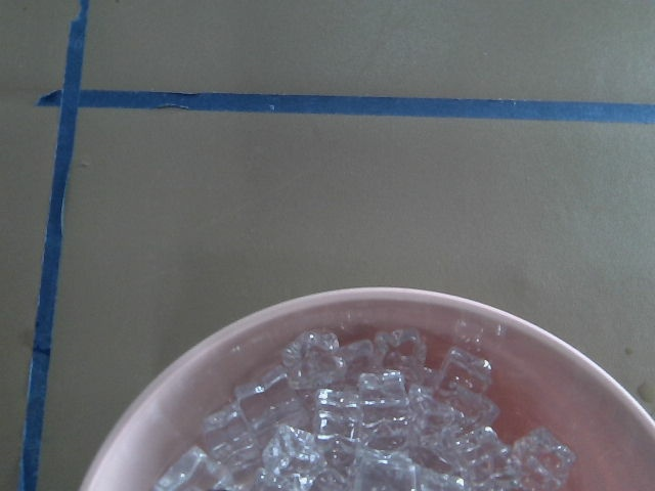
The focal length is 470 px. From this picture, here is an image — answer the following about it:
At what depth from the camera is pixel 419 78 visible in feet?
0.84

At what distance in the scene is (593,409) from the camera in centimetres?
17.3

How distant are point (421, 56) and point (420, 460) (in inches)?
7.92

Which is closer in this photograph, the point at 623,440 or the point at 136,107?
the point at 623,440

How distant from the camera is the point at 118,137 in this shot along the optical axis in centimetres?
26.2

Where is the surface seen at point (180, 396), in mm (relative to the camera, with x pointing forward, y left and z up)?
(169, 53, -54)

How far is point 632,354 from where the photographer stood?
23.7 centimetres

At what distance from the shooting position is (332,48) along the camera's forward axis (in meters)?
0.26

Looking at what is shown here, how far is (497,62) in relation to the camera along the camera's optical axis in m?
0.25

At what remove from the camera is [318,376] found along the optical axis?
0.20 metres

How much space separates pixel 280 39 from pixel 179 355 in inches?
7.11

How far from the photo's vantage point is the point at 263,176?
0.839ft

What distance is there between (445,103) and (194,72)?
5.47 inches

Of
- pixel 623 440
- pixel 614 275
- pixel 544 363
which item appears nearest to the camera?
pixel 623 440

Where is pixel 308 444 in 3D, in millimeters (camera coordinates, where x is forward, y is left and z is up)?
(197, 8, -83)

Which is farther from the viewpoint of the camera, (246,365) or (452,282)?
(452,282)

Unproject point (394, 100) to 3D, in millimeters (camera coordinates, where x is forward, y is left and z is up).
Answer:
(255, -35, 77)

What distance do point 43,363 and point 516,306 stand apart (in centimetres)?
25.1

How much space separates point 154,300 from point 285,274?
0.235 ft

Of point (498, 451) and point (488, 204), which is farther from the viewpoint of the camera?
point (488, 204)

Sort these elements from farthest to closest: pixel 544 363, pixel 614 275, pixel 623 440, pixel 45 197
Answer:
pixel 45 197, pixel 614 275, pixel 544 363, pixel 623 440

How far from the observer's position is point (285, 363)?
0.650ft

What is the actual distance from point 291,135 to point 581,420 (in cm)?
18.8
